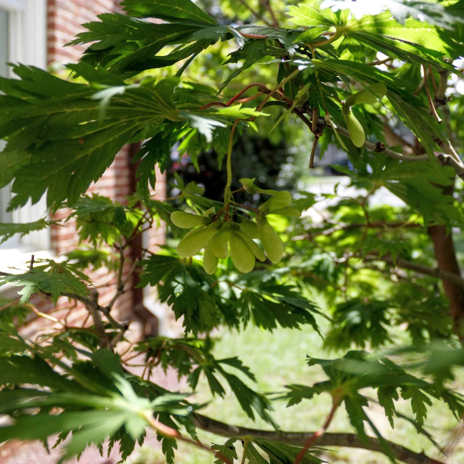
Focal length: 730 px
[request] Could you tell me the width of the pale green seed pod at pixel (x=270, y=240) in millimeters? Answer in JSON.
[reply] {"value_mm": 9}
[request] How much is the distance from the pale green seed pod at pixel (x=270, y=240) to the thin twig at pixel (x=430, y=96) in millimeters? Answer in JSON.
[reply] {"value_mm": 137}
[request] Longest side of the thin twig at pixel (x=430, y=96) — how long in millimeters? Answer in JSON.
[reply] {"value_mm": 35}
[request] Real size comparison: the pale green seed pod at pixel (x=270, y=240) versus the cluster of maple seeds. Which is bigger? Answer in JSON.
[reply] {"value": "cluster of maple seeds"}
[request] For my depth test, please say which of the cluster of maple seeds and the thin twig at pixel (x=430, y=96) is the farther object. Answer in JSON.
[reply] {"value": "thin twig"}
